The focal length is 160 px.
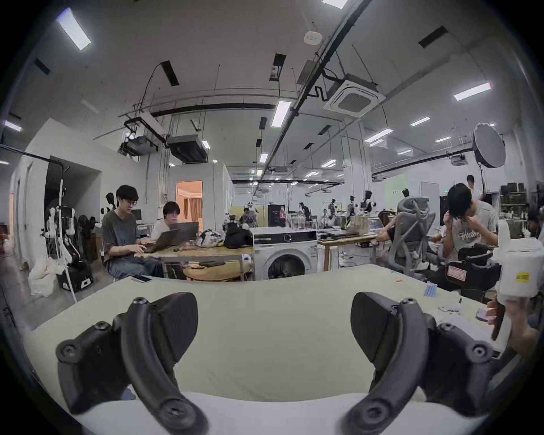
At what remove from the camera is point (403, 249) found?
1154 millimetres

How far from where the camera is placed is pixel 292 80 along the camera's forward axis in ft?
11.823

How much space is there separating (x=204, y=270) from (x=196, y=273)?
10.2cm

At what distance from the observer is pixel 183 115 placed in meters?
4.919

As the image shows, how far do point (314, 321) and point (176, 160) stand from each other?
276.96 inches

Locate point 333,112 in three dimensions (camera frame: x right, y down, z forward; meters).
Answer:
(2.529, -4.353, 5.440)

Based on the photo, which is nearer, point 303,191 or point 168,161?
point 168,161

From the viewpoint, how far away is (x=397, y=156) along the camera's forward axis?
6.723 metres

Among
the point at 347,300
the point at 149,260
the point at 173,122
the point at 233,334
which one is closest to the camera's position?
the point at 233,334

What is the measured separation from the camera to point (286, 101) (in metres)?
2.877

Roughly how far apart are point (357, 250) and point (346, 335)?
387.5 cm

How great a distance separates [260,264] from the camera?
1.349 meters

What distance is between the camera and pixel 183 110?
2988mm

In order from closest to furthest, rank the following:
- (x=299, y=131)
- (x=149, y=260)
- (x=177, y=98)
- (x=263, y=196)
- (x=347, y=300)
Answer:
1. (x=347, y=300)
2. (x=149, y=260)
3. (x=177, y=98)
4. (x=299, y=131)
5. (x=263, y=196)

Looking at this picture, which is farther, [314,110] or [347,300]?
[314,110]

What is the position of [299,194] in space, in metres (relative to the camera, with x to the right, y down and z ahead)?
(1.436, -1.249, 8.528)

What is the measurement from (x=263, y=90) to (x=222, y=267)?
4536mm

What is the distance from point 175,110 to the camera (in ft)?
9.650

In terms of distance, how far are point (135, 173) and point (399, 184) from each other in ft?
28.903

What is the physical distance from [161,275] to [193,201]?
5124mm

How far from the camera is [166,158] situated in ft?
16.825

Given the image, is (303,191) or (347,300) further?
(303,191)

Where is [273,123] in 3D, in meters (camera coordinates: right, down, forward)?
(0.034, -2.529, 3.842)
